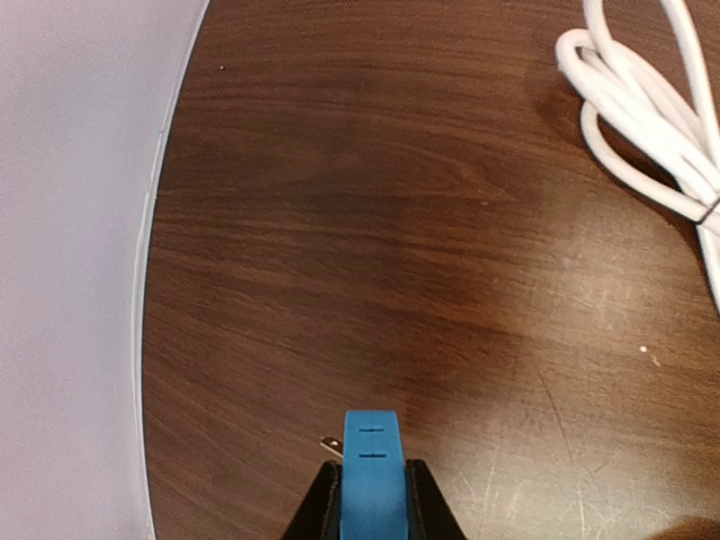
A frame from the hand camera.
**Find the offset of the blue plug @ (371, 456) from the fingertip point, expressed in the gripper frame. Answer in centimeters. Digits only. Count right and down and forward as positive.**
(-0.1, -0.4, +0.4)

